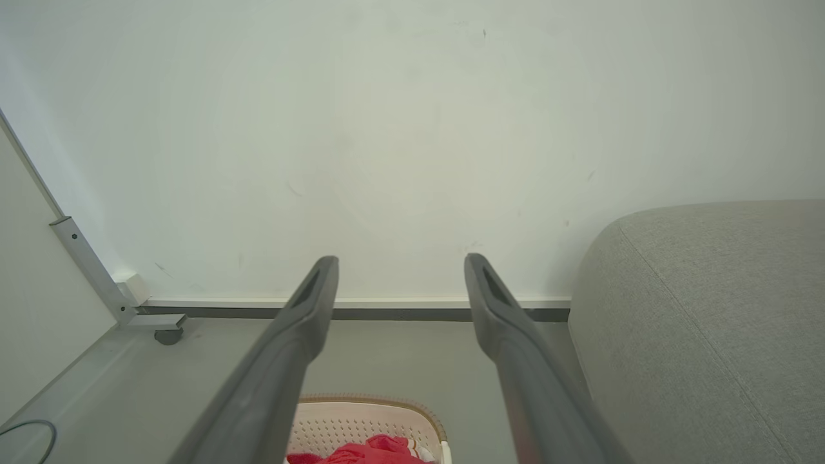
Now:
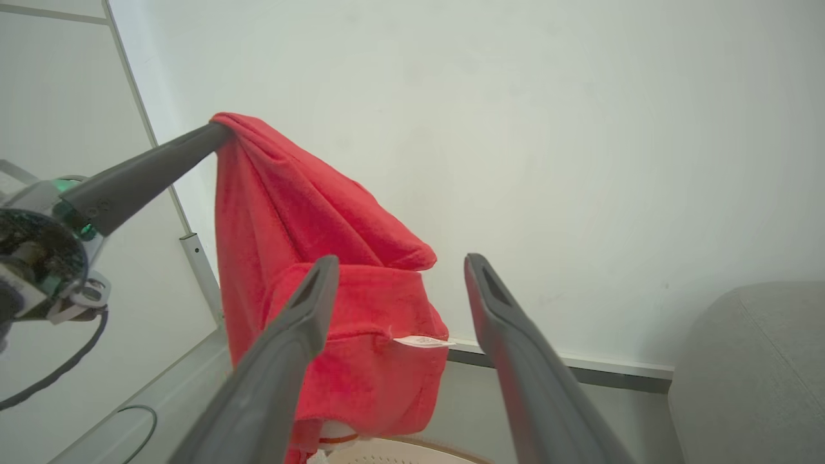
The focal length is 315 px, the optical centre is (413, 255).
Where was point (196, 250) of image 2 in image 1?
[73, 236]
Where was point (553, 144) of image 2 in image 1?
[452, 91]
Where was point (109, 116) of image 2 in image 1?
out of view
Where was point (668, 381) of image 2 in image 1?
[567, 310]
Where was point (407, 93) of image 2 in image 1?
[298, 38]
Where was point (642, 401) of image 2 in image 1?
[549, 330]
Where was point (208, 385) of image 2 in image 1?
[114, 386]
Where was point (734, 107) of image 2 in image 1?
[609, 50]
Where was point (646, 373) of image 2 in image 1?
[550, 305]
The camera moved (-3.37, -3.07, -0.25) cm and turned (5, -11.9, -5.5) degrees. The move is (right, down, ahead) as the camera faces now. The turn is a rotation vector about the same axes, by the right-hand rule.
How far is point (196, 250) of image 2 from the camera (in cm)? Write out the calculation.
Match in image 1: (73, 236)
Lens distortion: too large to triangulate
Depth by eye ≈ 84.0 cm
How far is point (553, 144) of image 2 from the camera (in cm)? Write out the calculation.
Match in image 1: (452, 91)
Lens distortion: small
With the camera's turn undone = (452, 91) rotated by (-5, 11.9, 5.5) degrees = (533, 125)
Shift in x = 533 − 553 = -20 px
Pixels from centre = 533 − 413 = 120 px
Depth = (focal length × move right − pixels from centre × move ahead) / shift = (315 × (-3.37) − 120 × (-0.25)) / (-20) = (-1061.55 − (-30)) / (-20) = -1031.55 / (-20) = 51.6 cm
